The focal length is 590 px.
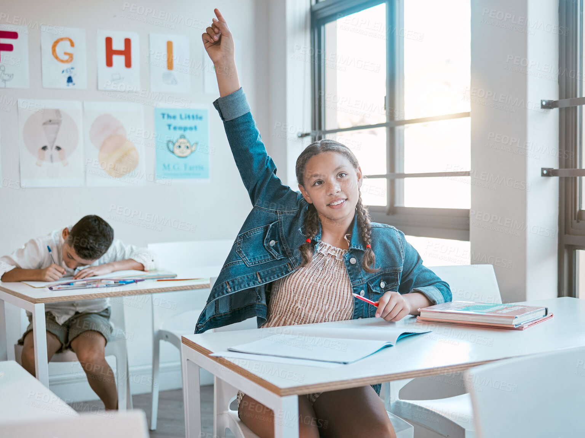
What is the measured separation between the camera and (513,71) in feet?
7.11

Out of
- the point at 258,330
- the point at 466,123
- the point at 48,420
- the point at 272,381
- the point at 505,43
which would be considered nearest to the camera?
the point at 48,420

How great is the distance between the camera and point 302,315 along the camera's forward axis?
1642 mm

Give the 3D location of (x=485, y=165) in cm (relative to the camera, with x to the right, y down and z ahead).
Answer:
(75, -21, 230)

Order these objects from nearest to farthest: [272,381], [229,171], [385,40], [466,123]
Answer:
[272,381] → [466,123] → [385,40] → [229,171]

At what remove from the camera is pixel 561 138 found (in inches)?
86.3

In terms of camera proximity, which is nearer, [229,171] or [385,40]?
[385,40]

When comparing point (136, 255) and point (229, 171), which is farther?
point (229, 171)

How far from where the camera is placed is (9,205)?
3238 millimetres

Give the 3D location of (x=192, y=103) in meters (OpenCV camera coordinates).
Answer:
(-0.61, -0.71, 3.64)

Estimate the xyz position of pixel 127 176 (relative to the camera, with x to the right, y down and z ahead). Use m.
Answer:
(-0.97, -0.25, 3.49)

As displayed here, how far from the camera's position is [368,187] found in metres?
3.34

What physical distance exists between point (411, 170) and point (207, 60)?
151 centimetres

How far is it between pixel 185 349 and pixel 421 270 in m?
0.73

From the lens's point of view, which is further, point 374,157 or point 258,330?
point 374,157

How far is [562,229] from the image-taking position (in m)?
2.20

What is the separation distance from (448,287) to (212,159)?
89.8 inches

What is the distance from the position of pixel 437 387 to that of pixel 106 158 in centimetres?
222

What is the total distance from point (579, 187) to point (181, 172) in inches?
89.9

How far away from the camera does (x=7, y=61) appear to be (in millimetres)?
3205

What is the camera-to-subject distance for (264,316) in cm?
168

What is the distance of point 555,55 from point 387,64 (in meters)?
1.06

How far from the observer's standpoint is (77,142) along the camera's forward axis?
3359 mm
